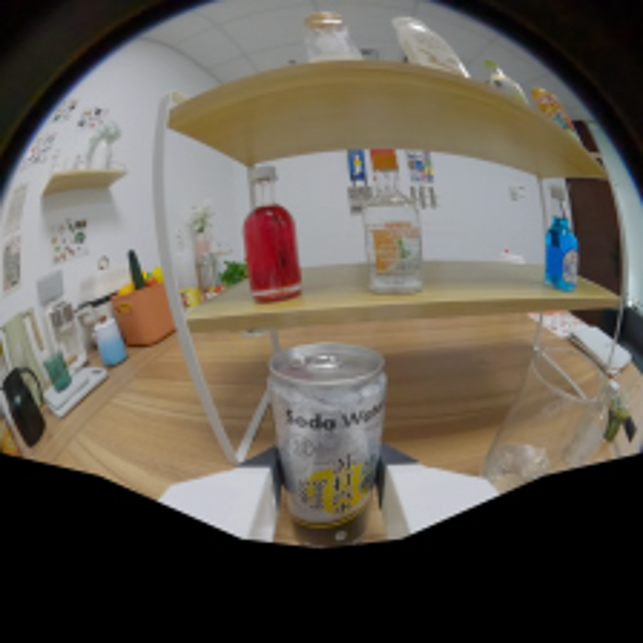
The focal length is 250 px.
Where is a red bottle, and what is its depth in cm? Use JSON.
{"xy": [268, 231], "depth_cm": 15.6}
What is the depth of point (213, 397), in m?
0.337
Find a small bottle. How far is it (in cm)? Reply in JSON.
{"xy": [391, 222], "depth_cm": 14.3}
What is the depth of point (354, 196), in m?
1.745
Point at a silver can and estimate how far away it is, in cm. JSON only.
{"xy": [325, 400], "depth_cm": 8.5}
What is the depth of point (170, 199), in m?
1.039
